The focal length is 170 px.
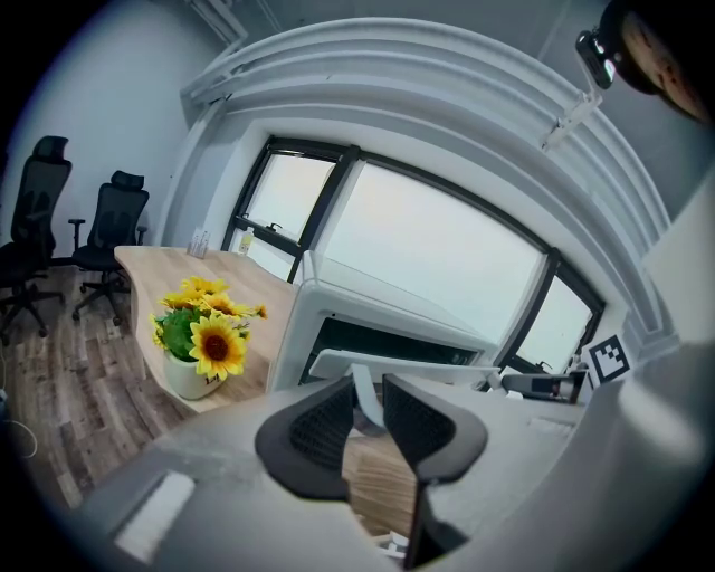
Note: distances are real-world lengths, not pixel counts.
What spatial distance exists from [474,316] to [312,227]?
129.7 centimetres

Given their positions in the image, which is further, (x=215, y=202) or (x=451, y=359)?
(x=215, y=202)

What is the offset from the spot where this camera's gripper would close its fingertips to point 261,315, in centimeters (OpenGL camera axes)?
(-20.6, 0.0, -19.8)

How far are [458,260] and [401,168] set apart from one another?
2.452 feet

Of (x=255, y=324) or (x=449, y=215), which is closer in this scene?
(x=255, y=324)

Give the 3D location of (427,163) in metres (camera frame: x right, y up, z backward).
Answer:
(0.424, 0.798, -0.884)

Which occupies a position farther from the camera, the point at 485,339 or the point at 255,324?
the point at 255,324

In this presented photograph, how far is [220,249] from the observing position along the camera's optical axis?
1.342m

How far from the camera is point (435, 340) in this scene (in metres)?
0.213

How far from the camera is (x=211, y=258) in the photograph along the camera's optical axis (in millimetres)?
679

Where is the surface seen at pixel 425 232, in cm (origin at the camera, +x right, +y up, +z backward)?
(43.1, 37.5, -105.3)

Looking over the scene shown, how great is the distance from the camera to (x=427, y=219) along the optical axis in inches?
40.98

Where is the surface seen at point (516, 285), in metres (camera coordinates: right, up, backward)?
(1.107, 0.025, -0.942)

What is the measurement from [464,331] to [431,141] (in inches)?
39.31

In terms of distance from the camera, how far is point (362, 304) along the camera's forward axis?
15.3 centimetres

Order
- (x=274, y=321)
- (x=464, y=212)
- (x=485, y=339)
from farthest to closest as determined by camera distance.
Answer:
(x=464, y=212) > (x=274, y=321) > (x=485, y=339)

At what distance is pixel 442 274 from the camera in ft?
3.460

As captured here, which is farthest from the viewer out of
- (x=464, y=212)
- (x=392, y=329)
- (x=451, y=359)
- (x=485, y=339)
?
(x=464, y=212)

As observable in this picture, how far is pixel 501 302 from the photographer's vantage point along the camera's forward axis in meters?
0.981

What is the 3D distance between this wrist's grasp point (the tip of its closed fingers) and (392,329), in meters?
0.076

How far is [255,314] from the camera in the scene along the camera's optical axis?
29.7 cm

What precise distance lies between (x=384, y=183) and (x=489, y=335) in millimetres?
1327

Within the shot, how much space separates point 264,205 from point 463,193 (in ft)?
5.276

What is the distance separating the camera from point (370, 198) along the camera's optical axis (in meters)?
1.110

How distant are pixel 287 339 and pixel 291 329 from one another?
11 mm

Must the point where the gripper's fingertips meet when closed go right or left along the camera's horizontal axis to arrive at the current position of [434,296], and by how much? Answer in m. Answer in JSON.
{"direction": "right", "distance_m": 0.487}

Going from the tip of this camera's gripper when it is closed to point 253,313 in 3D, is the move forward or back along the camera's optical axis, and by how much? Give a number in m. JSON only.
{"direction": "forward", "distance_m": 0.182}
